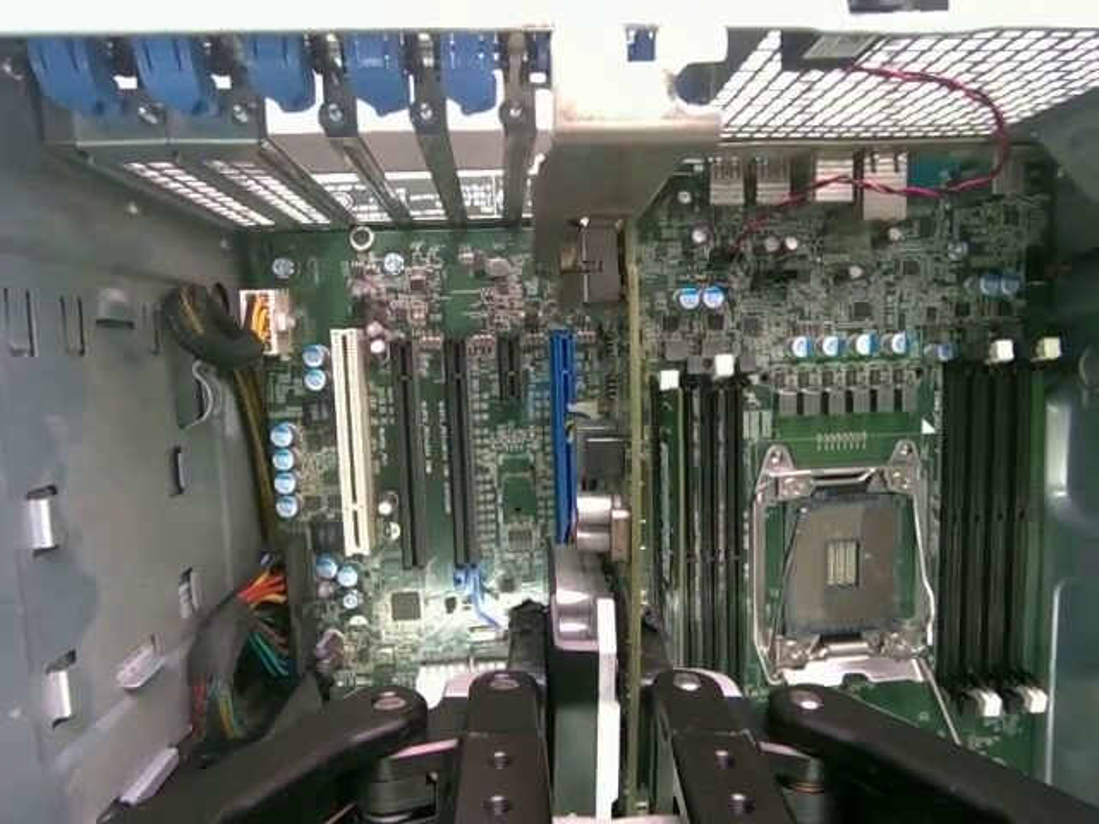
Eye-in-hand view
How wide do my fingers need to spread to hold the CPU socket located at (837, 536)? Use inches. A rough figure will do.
3 in
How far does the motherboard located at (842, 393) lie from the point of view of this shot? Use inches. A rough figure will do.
11 in
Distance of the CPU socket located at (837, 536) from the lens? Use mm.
281 mm
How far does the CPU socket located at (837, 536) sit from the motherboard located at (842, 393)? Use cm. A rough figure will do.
6 cm
